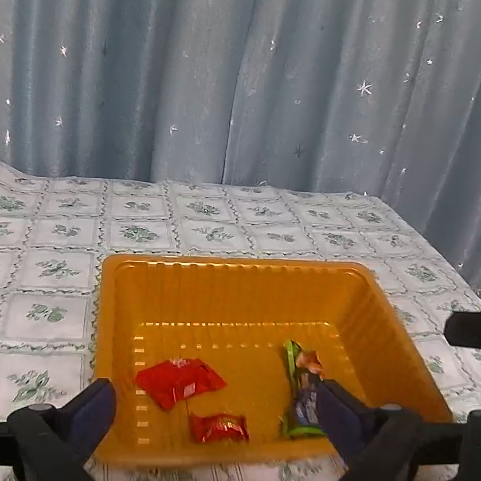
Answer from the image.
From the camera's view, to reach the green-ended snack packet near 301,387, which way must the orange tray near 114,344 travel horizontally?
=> Right.
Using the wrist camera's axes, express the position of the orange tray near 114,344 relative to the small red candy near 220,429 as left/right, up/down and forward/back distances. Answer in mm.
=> Left by 81 millimeters, up by 67 millimeters, back by 3 millimeters.
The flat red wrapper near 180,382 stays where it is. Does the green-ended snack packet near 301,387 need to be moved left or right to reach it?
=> Left.
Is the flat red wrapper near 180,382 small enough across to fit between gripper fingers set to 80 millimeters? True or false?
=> True.
